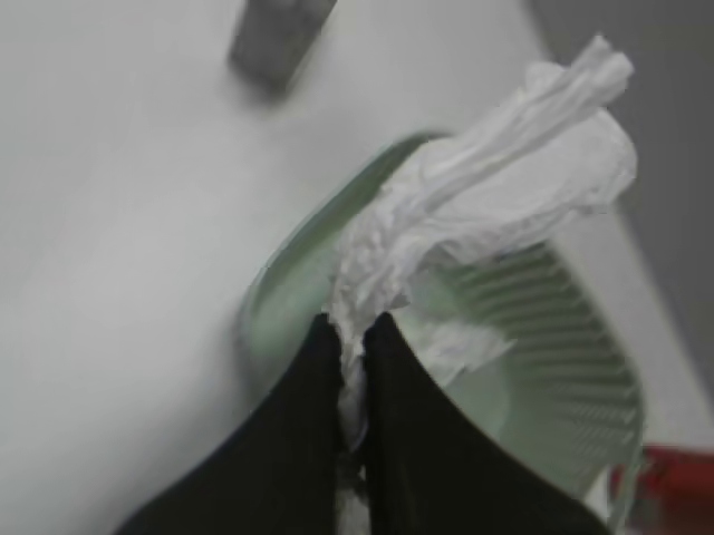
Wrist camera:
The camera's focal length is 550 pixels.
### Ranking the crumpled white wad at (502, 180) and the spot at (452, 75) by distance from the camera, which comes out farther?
The spot at (452, 75), I'd say.

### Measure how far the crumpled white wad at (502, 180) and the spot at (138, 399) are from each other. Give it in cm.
Just about 22.8 centimetres.

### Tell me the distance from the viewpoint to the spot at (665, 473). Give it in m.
I'd say 0.358 metres.

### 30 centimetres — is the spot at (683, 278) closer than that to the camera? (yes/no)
no

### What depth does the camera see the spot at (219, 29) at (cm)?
That's 30.6 centimetres.

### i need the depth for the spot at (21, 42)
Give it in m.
I'd estimate 0.274 metres.

